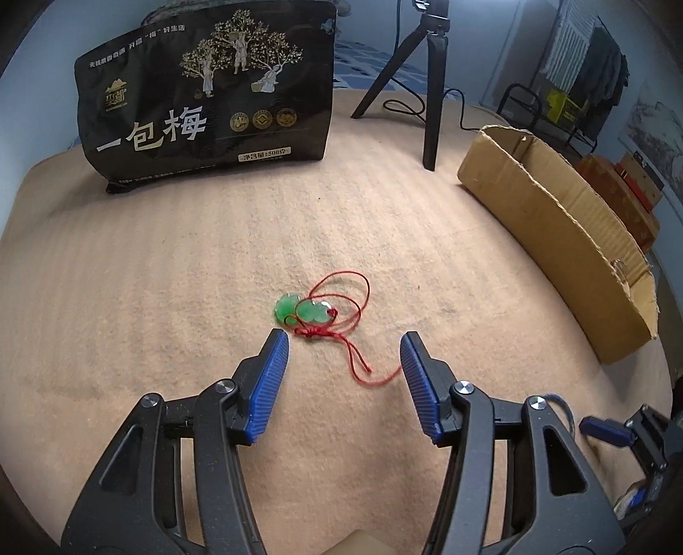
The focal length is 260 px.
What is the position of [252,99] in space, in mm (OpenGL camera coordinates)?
(-71, 134, -168)

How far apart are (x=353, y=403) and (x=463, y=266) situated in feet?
0.406

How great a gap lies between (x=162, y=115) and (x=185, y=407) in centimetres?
21.2

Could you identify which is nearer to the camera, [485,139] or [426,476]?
[426,476]

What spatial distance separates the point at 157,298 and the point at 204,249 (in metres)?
0.045

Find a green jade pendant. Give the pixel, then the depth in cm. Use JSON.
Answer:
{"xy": [302, 311], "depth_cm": 14.2}

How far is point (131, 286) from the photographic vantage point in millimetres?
132

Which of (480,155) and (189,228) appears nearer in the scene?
(189,228)

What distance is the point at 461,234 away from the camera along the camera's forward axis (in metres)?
0.199

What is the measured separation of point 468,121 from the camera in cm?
38.7

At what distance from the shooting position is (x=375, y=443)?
4.21 inches

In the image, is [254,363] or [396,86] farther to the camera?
[396,86]

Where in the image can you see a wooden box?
(628, 192)

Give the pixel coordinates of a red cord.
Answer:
[311, 331]

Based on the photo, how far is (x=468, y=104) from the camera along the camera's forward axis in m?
0.463

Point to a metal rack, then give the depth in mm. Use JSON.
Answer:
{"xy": [538, 102], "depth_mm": 1065}

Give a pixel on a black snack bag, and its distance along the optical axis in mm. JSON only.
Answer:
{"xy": [209, 94], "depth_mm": 154}

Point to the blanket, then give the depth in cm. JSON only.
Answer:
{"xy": [171, 278], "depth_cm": 14.1}

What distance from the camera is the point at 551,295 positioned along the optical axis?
17.5cm

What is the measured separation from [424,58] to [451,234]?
1.721 meters

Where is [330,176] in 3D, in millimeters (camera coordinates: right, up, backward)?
(-10, 79, -216)

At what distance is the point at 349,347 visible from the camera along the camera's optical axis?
0.134m

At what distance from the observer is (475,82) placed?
4.606 ft
